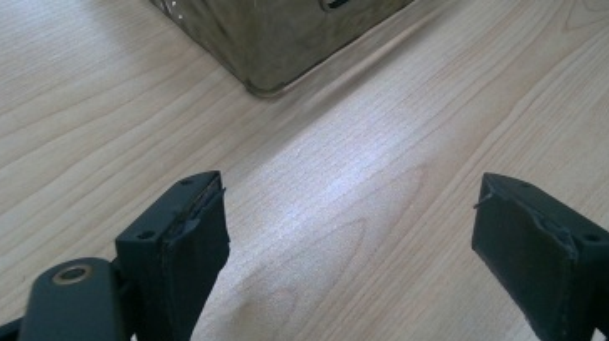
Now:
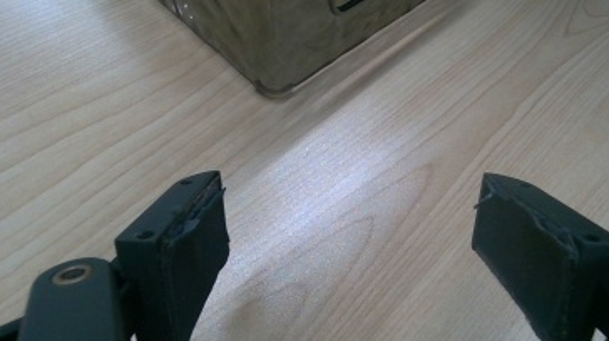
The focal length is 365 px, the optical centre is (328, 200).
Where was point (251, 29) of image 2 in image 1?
[239, 27]
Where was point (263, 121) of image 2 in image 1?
[254, 121]
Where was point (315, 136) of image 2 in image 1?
[306, 136]
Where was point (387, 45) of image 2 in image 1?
[381, 43]
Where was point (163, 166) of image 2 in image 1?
[151, 168]
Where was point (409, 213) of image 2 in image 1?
[402, 214]
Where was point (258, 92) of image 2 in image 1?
[249, 92]
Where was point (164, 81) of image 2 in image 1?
[153, 81]
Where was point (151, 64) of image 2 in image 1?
[140, 64]
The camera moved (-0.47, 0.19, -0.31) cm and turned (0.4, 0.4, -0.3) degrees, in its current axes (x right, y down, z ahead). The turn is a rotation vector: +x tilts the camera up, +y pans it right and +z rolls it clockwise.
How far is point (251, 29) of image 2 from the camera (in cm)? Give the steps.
In image 1: (239, 27)
Lens distortion: small
Corrected for the turn = (239, 27) rotated by (-0.4, -0.4, 0.3) degrees = (237, 29)
Shift in x = 237 - 251 = -14 px
Pixels from centre = 237 - 328 = -91 px
Depth = (focal length * move right - pixels from centre * move ahead) / shift = (365 * (-0.47) - (-91) * (-0.31)) / (-14) = (-171.55 - 28.21) / (-14) = -199.76 / (-14) = 14.3 cm
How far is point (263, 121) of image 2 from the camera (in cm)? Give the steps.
In image 1: (254, 121)
Lens distortion: small
Corrected for the turn = (254, 121) rotated by (-0.4, -0.4, 0.3) degrees = (252, 123)
Shift in x = 252 - 263 = -11 px
Pixels from centre = 252 - 328 = -76 px
Depth = (focal length * move right - pixels from centre * move ahead) / shift = (365 * (-0.47) - (-76) * (-0.31)) / (-11) = (-171.55 - 23.56) / (-11) = -195.11 / (-11) = 17.7 cm
